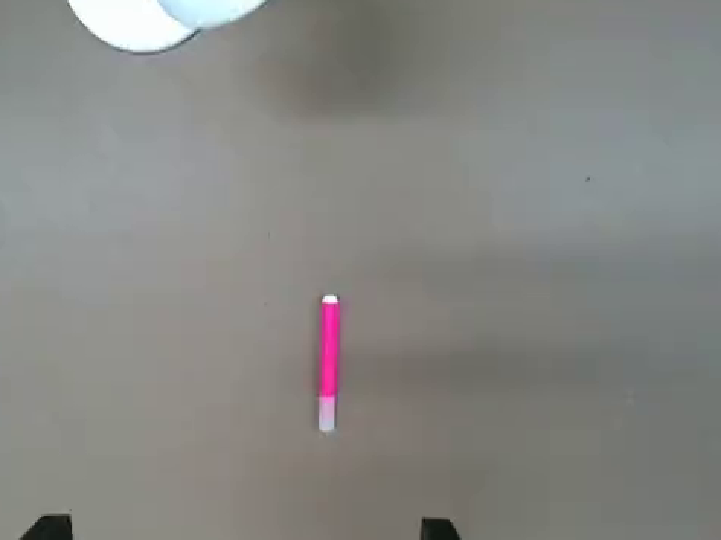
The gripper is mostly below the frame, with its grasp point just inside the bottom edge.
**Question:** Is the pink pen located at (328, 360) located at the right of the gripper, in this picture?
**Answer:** yes

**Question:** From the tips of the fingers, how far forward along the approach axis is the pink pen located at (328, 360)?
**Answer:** About 41.3 cm, forward only.

